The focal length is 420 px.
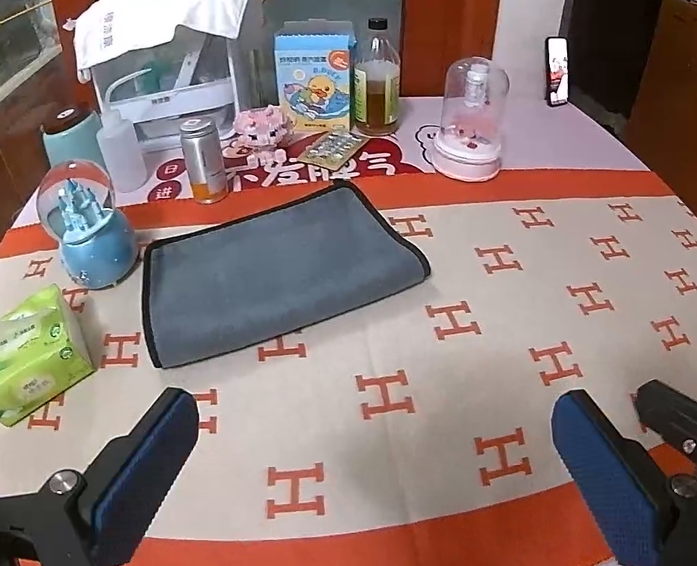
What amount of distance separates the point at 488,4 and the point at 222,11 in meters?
0.519

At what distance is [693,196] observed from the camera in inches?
61.21

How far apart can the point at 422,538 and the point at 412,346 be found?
18.4cm

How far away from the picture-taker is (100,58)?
0.504 m

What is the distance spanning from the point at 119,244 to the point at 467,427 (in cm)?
42.0

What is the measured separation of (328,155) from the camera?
25.09 inches

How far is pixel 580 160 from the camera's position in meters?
0.650

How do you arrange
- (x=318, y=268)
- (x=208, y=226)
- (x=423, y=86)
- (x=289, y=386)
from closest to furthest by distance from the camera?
(x=289, y=386) → (x=318, y=268) → (x=208, y=226) → (x=423, y=86)

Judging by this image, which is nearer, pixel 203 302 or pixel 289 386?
pixel 289 386

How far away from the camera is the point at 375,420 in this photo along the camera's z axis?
351mm

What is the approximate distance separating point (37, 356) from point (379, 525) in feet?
1.122

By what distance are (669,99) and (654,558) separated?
7.927ft

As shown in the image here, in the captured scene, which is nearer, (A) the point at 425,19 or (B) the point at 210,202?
(B) the point at 210,202

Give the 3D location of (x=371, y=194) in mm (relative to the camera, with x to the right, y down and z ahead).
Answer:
(31, -120, 567)

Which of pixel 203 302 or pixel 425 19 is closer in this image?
pixel 203 302

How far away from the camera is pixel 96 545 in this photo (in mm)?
59

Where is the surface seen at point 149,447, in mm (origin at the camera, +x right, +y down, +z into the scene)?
(-47, 38, 86)

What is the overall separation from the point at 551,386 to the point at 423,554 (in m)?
0.199

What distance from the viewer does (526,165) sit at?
62.6cm

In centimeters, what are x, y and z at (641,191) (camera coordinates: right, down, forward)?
(50.3, -15.5, 58.9)

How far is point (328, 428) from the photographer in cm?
34.7

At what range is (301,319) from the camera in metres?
0.410

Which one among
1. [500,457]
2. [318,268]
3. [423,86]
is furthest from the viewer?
[423,86]
